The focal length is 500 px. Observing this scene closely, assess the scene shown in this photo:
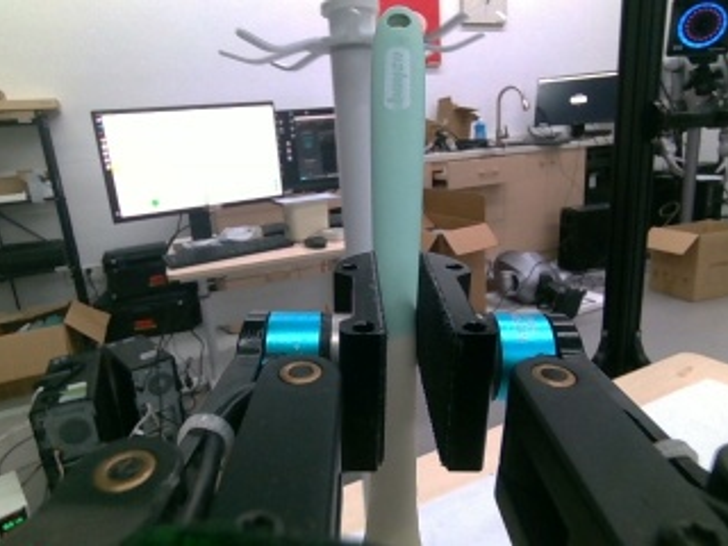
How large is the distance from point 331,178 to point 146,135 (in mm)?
746

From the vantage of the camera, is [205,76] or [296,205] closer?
[296,205]

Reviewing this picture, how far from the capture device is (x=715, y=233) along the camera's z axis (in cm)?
267.7

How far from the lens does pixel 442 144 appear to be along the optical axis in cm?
336.0

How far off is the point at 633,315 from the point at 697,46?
0.729 meters

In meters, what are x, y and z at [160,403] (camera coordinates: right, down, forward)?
(-0.684, 0.439, 1.633)

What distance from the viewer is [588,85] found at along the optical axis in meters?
3.610

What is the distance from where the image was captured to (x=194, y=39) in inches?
109.18

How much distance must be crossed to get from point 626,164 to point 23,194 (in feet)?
9.042

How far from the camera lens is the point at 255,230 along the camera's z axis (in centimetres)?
197.5

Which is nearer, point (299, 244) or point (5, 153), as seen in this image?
point (299, 244)

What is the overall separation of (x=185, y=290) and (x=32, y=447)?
3.970 ft

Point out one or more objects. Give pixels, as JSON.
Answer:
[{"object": "hooks", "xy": [312, 46]}, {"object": "handle", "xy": [399, 146]}, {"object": "pole", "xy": [356, 137]}]

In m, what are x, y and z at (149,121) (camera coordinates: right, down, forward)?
(-0.701, -0.493, 1.583)

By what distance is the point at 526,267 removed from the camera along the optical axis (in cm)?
274.1

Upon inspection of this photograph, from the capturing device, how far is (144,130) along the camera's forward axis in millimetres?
1579

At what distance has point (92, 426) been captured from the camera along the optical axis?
1.346 m
